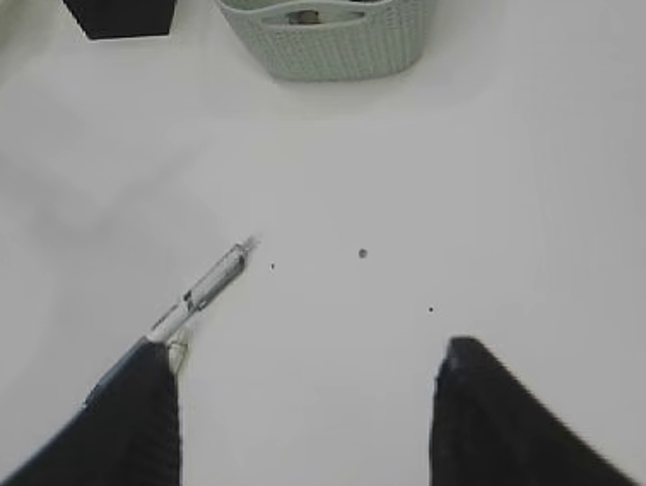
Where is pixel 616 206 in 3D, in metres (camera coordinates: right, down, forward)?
(0.181, -0.023, 0.522)

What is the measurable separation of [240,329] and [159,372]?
0.43 metres

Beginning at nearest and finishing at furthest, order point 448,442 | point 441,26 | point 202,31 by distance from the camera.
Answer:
1. point 448,442
2. point 441,26
3. point 202,31

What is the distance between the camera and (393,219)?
55.1 centimetres

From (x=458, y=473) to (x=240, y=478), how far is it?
16.28 inches

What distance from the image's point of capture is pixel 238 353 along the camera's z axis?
53.2 cm

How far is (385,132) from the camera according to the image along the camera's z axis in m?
0.58

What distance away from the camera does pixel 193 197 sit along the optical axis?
1.941 ft

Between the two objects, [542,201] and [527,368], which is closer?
[527,368]

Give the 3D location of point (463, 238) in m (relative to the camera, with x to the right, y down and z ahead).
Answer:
(0.089, -0.003, 0.534)

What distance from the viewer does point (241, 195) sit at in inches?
22.98

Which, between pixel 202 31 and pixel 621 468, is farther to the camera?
pixel 202 31

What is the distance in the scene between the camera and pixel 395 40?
22.07 inches

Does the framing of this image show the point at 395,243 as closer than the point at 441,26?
Yes

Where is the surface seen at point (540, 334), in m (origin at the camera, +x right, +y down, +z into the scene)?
(0.127, 0.053, 0.497)

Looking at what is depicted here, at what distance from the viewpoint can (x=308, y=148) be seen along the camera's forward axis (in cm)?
59.0

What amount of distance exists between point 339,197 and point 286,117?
0.271 feet

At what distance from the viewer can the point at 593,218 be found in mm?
522

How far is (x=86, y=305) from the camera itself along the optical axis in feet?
1.87

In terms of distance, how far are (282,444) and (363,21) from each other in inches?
10.45

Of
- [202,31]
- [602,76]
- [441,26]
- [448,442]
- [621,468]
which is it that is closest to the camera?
[448,442]

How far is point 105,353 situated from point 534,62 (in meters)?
0.35

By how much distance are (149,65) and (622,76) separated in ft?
1.16
